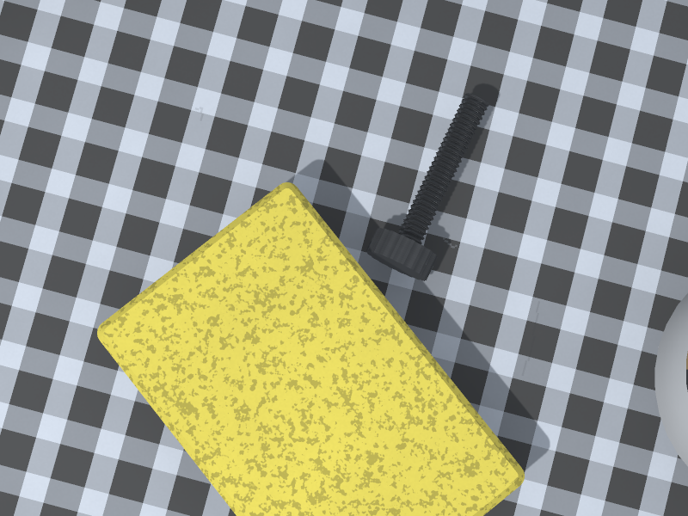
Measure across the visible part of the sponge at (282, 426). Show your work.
Real span ~ 6.8 cm
Opposite edges: (212, 483), (408, 327)
Span in pixels = sqrt((408 - 212)**2 + (483 - 327)**2) = 251 px
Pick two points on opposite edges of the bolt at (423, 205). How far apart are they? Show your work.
Real span ~ 5.6 cm
Opposite edges: (394, 269), (476, 95)
Span in pixels = sqrt((476 - 394)**2 + (269 - 95)**2) = 192 px
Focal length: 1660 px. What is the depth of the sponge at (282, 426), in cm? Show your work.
Distance = focal length * real span / span in pixels = 1660 * 6.8 / 251 = 45.0 cm
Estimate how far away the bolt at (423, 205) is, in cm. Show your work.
Distance = focal length * real span / span in pixels = 1660 * 5.6 / 192 = 48.4 cm
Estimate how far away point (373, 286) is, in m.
0.458
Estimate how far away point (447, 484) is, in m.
0.451
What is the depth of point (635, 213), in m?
0.488
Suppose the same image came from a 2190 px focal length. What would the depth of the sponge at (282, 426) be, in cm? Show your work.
Distance = focal length * real span / span in pixels = 2190 * 6.8 / 251 = 59.3 cm
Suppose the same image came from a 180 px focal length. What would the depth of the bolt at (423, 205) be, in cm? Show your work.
Distance = focal length * real span / span in pixels = 180 * 5.6 / 192 = 5.2 cm
